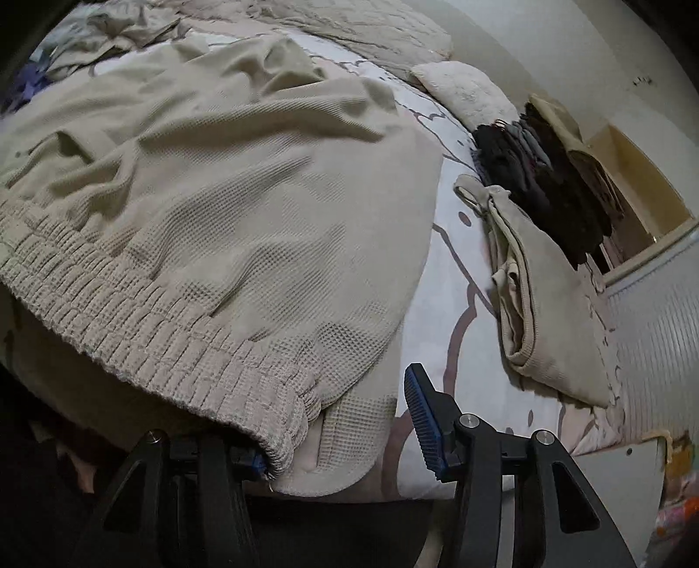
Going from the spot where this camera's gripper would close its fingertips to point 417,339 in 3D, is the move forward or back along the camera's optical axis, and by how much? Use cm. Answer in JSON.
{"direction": "forward", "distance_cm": 6.4}

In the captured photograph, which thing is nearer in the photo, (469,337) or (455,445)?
(455,445)

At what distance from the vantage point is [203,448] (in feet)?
0.216

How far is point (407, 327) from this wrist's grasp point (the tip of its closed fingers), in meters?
0.078

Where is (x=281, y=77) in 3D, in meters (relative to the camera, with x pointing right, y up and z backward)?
(-0.083, 0.262, -0.227)

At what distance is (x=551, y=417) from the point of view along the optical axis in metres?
0.236

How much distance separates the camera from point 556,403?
0.823 ft

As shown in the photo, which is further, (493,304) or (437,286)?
(493,304)

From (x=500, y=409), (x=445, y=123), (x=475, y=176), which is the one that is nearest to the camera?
(x=500, y=409)

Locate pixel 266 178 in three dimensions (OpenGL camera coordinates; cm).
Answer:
(-6.3, 8.9, -17.5)

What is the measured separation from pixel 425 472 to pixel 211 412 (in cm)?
15.4

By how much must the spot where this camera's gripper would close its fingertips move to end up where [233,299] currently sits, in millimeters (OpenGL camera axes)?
(-64, 37, -5)

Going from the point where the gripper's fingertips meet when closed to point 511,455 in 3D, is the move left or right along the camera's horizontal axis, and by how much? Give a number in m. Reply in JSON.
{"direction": "right", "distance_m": 0.051}

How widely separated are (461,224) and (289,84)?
11.19 inches

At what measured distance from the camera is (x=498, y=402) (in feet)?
0.678

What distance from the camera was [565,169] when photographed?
312 millimetres

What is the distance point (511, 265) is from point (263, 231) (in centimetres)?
24.7

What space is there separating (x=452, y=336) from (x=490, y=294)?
0.363 ft

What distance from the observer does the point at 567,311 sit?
301mm

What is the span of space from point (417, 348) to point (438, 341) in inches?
0.99

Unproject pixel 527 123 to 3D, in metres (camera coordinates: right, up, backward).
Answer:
(0.365, 0.366, -0.378)

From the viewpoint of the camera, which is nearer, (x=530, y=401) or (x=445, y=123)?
(x=530, y=401)

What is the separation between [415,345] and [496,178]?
39.1cm

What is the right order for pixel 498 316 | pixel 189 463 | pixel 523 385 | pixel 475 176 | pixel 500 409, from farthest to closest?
pixel 475 176 → pixel 498 316 → pixel 523 385 → pixel 500 409 → pixel 189 463

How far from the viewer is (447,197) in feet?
1.114

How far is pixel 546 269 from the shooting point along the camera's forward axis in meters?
0.304

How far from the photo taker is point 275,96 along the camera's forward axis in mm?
234
